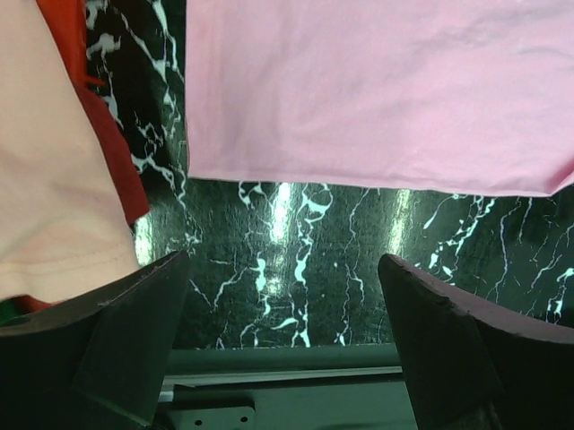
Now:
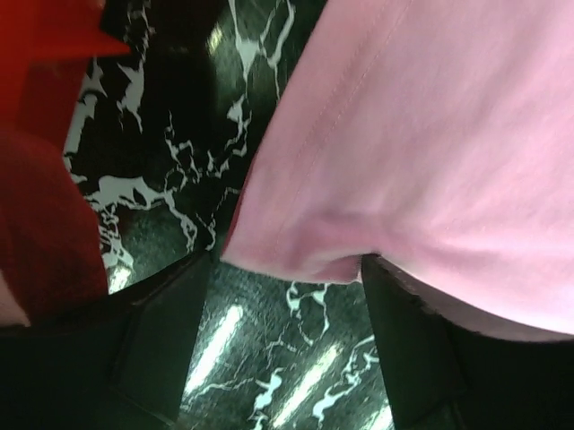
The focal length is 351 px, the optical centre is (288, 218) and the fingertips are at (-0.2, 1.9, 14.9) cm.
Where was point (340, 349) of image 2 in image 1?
[288, 221]
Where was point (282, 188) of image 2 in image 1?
[206, 126]
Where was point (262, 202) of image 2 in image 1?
[199, 139]
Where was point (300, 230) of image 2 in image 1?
[226, 147]
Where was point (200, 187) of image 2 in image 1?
[165, 147]
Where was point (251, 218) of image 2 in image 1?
[197, 150]
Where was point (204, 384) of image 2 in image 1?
[218, 285]
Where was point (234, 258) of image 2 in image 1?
[196, 173]
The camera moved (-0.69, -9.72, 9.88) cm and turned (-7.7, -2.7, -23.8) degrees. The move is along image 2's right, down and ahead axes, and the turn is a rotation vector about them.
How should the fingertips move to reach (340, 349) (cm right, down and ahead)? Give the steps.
Match in image 1: (288, 221)
Lens distortion: small
Corrected for the turn = (288, 221) rotated by (7.7, 2.7, 23.8) degrees = (313, 178)
Parallax in y = 178 - 349 = -171 px
Pixels from centre = 178 - 218 = -40 px
Depth = (focal length × move down - pixels from centre × move ahead) / parallax = (351 × (-9.72) - (-40) × 9.88) / (-171) = (-3411.72 - (-395.2)) / (-171) = -3016.52 / (-171) = 17.6 cm
Right of the camera = (x - centre x) × depth / focal length = (340 - 288) × 17.6 / 351 = 2.6 cm
Down from the camera = (y - centre y) × depth / focal length = (349 - 218) × 17.6 / 351 = 6.6 cm
From the fingertips = (right, down, depth) - fingertips = (2.6, 6.6, 17.6) - (-0.2, 1.9, 14.9) = (2.8, 4.7, 2.7) cm
Between the fingers? no
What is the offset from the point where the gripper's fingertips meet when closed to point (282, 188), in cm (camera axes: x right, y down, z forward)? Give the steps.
Match in image 1: (206, 126)
Lens distortion: small
Corrected for the turn = (206, 126) rotated by (7.7, 2.7, 23.8) degrees = (275, 52)
Parallax in y = 52 - 188 = -136 px
Pixels from centre = 52 - 218 = -166 px
Depth = (focal length × move down - pixels from centre × move ahead) / parallax = (351 × (-9.72) - (-166) × 9.88) / (-136) = (-3411.72 - (-1640.08)) / (-136) = -1771.64 / (-136) = 13.0 cm
Right of the camera = (x - centre x) × depth / focal length = (282 - 288) × 13.0 / 351 = -0.2 cm
Down from the camera = (y - centre y) × depth / focal length = (188 - 218) × 13.0 / 351 = -1.1 cm
From the fingertips = (right, down, depth) - fingertips = (-0.2, -1.1, 13.0) - (-0.2, 1.9, 14.9) = (0.0, -3.0, -1.9) cm
Between the fingers? no
